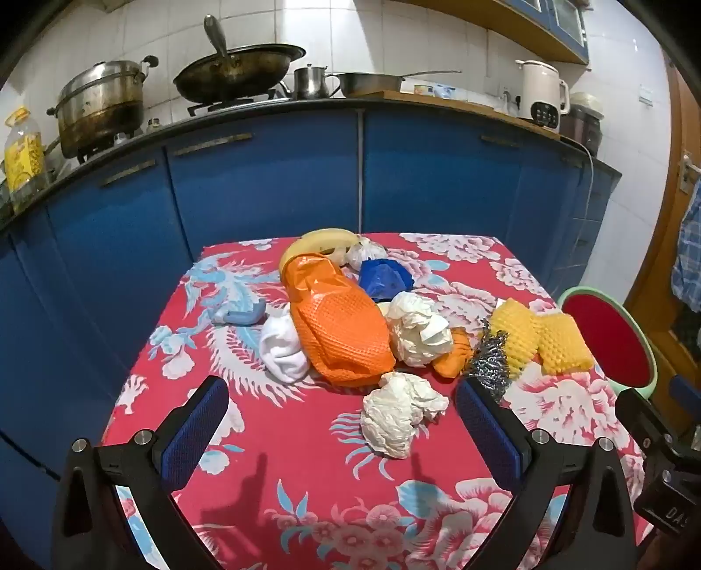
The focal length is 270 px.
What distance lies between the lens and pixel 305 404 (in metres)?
0.216

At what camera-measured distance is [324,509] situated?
0.145 metres

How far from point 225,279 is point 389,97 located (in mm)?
430

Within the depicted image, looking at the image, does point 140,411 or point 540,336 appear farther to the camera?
point 540,336

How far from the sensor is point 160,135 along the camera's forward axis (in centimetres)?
34.2

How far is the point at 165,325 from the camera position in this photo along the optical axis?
293 millimetres

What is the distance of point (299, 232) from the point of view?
555 mm

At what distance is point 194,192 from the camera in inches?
17.27

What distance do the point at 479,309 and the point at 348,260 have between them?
18.7 centimetres

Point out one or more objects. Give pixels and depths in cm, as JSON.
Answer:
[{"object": "orange plastic bag", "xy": [342, 333], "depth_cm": 20.4}, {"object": "banana", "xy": [320, 244], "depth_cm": 39.5}, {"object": "white sock-like cloth", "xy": [283, 351], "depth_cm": 22.1}]

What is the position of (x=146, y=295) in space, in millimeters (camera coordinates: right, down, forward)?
(-473, -12, 523)

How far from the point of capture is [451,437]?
18.5 centimetres

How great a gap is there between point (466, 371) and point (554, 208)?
34.00 inches

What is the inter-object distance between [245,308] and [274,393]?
0.434ft

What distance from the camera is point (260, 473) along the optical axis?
165 millimetres

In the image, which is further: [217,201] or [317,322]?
[217,201]

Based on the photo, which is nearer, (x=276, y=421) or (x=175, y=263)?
(x=276, y=421)

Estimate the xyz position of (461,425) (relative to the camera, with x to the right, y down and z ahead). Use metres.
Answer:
(0.097, 0.104, 0.193)
